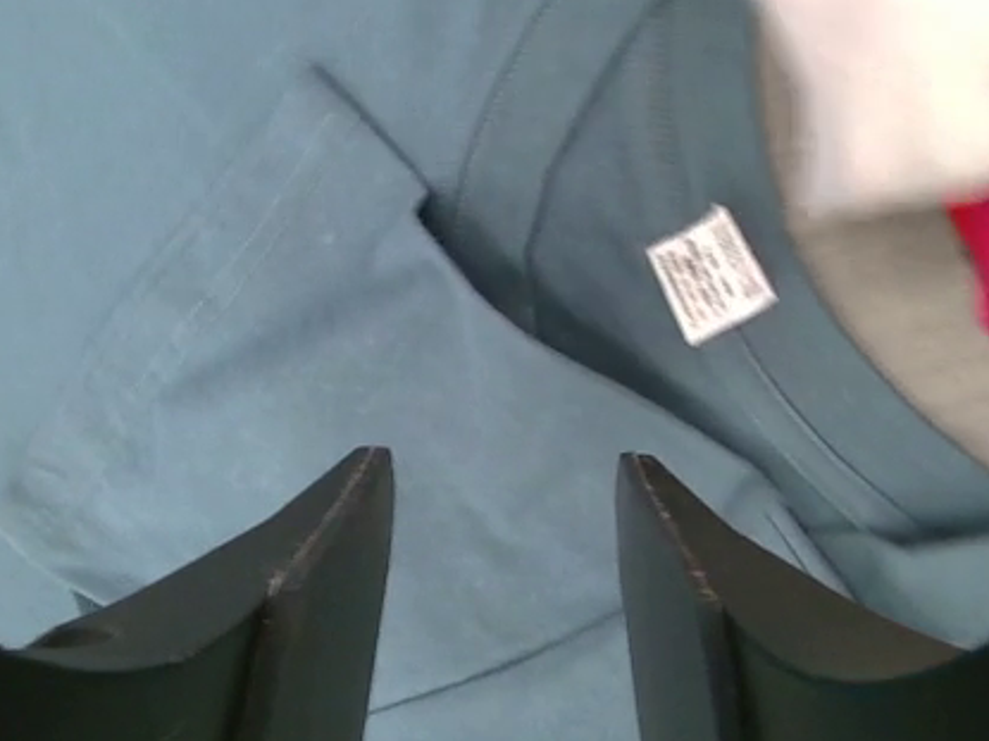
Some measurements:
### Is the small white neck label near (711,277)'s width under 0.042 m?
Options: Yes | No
Yes

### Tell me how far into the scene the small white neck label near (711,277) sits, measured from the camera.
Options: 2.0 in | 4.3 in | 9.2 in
9.2 in

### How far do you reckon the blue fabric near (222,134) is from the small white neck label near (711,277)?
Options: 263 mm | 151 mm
151 mm

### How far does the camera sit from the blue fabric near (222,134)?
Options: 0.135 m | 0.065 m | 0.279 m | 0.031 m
0.279 m

